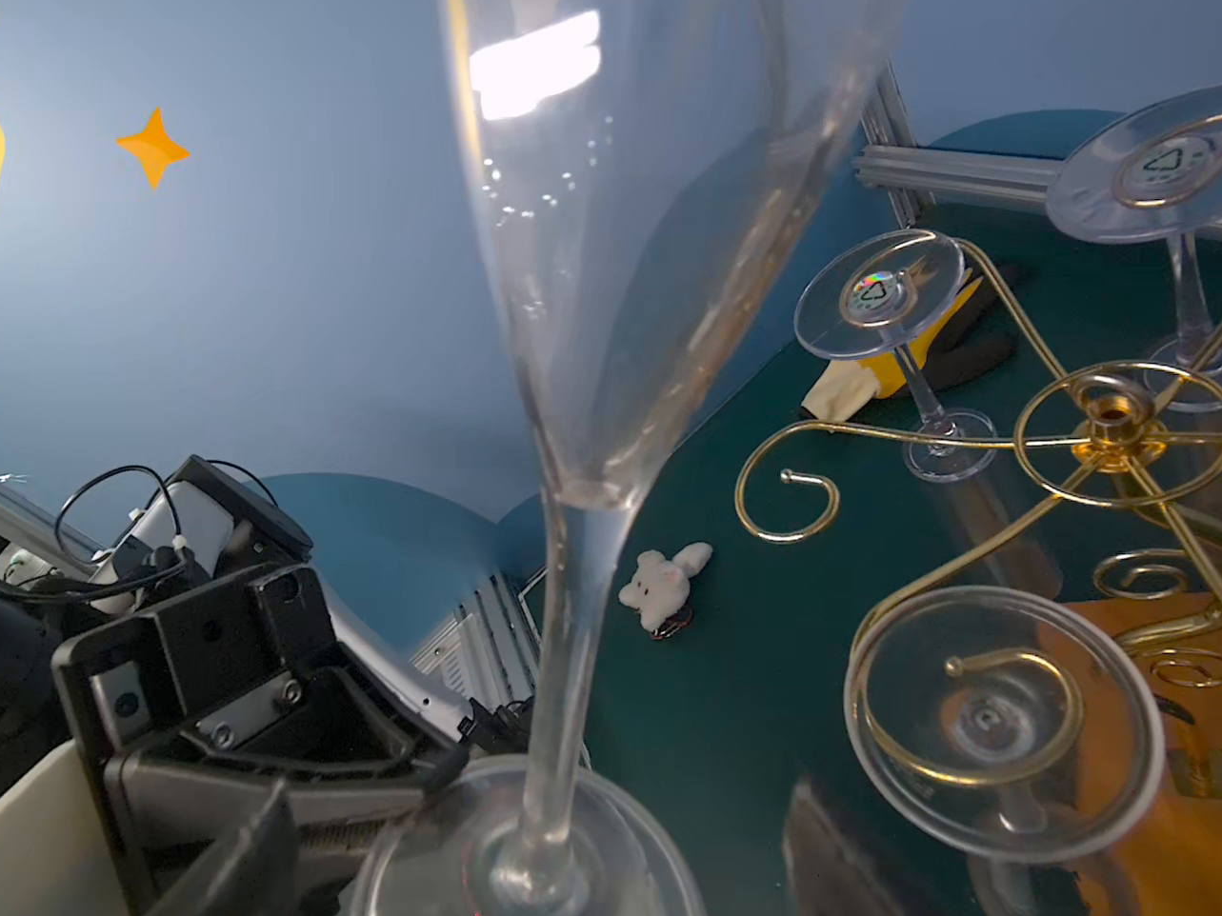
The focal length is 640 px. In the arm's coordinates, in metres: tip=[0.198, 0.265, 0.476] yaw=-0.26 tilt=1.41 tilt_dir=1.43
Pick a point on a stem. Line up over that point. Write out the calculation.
Stem: at (544, 794)
Going straight down, the gripper lands at: (611, 876)
Offset right in the image ≈ -0.005 m
Offset up in the image ≈ 0.009 m
Image right, in the arm's axes = (cos(yaw), sin(yaw)) = (cos(-0.26), sin(-0.26)) = (0.966, -0.257)
Image up, in the arm's axes = (-sin(yaw), cos(yaw)) = (0.257, 0.966)
Move = offset right × image right + offset up × image up = -0.005 × (0.966, -0.257) + 0.009 × (0.257, 0.966) = (-0.003, 0.010) m
Goal = tip + move = (0.198, 0.265) + (-0.003, 0.010) = (0.195, 0.275) m
Length of the move = √((-0.003)² + 0.010²) = 0.010 m
Lined up before moving (within 0.02 m)? 0.010 < 0.02, so yes
